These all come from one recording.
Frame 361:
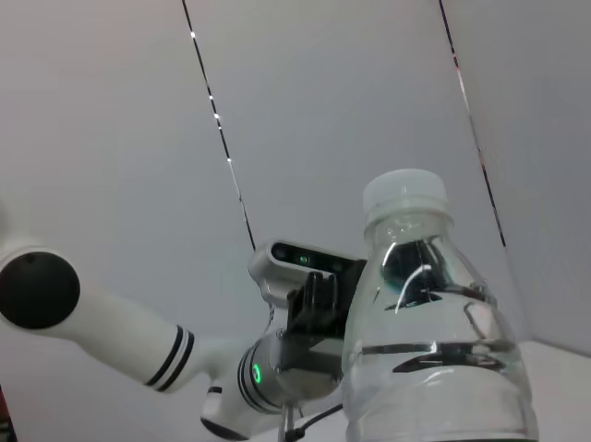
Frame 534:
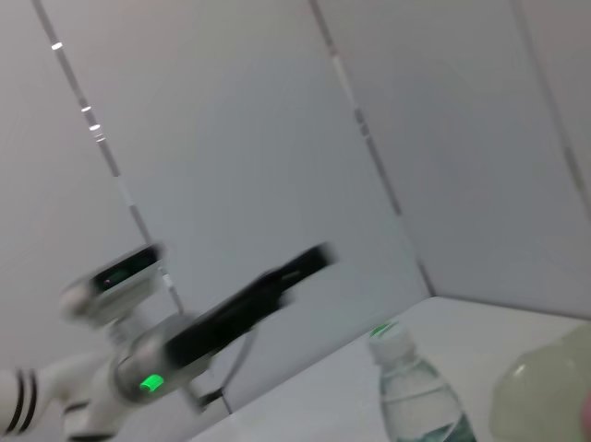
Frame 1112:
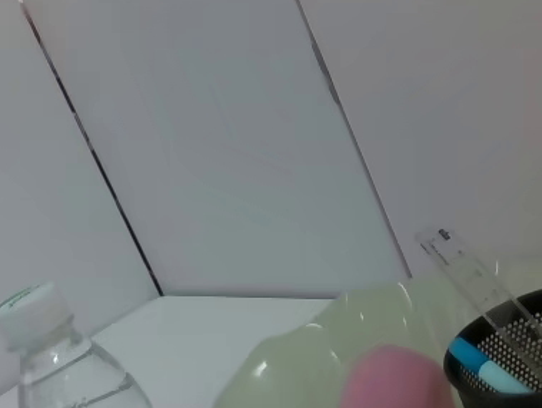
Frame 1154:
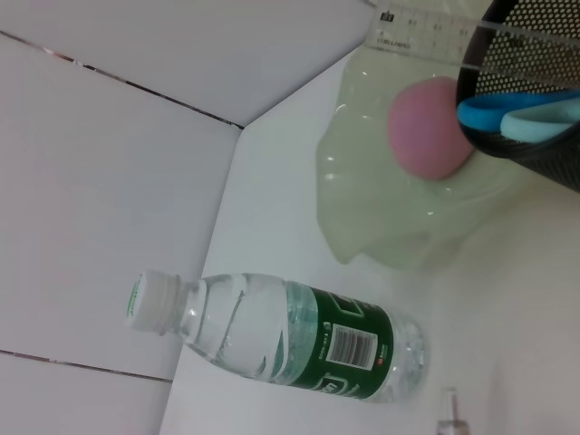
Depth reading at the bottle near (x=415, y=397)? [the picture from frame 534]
Roughly 40.0 cm
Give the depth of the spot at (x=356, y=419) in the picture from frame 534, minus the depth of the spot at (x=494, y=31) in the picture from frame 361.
-11.0 cm
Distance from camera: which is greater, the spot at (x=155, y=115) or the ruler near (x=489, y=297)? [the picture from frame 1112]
The spot at (x=155, y=115)
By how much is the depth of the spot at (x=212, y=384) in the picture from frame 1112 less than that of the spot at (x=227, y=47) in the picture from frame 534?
20.1 cm
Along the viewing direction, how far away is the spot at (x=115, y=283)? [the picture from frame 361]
Roughly 83.2 cm
